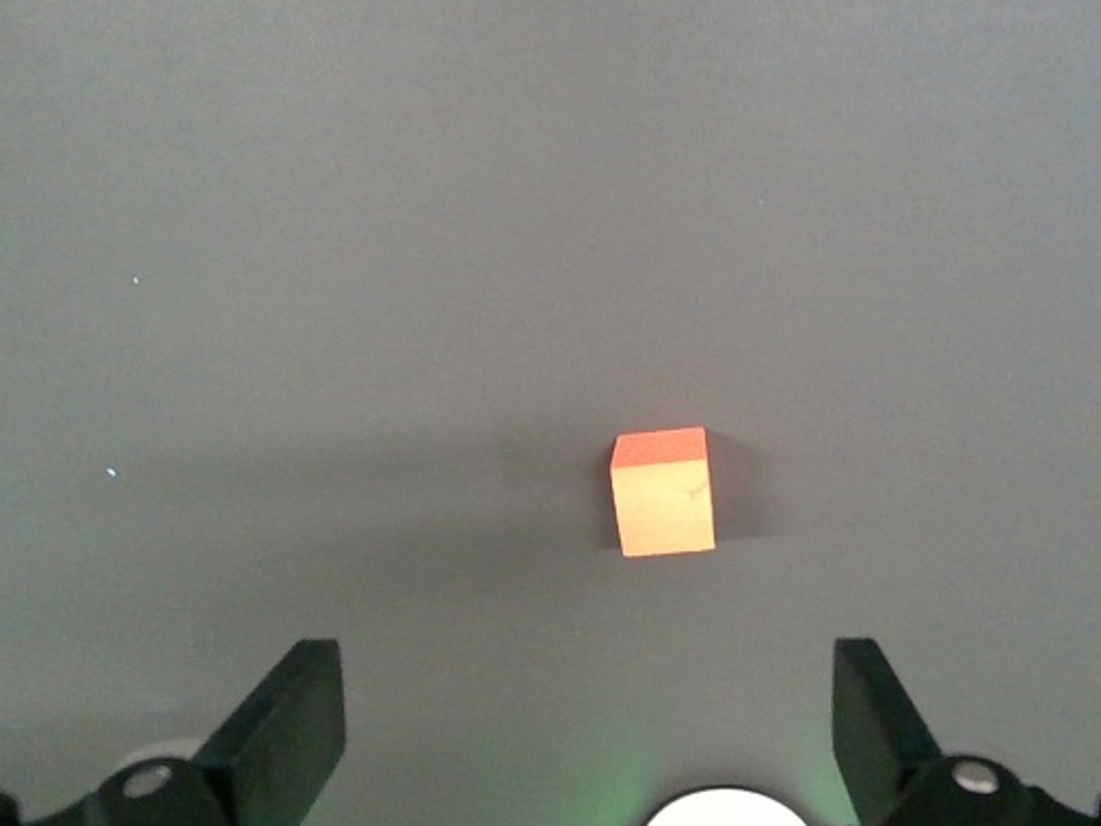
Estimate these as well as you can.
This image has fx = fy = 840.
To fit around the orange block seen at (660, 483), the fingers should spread 2.3 in.
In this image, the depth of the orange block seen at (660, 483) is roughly 20.7 in.
